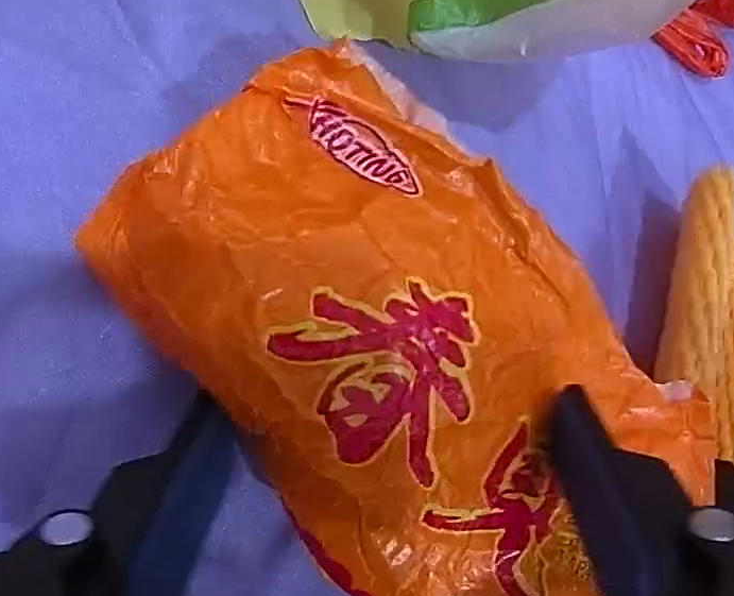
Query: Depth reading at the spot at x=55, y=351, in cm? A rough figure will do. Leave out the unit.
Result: 12
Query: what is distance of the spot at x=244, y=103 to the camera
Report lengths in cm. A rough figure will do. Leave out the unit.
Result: 12
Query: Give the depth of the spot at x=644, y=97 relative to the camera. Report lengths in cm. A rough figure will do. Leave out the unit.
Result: 20
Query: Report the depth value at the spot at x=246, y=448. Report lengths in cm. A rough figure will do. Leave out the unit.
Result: 13
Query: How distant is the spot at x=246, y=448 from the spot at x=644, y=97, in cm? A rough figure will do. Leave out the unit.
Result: 17
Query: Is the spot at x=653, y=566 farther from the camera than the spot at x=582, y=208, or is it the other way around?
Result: spot at x=582, y=208
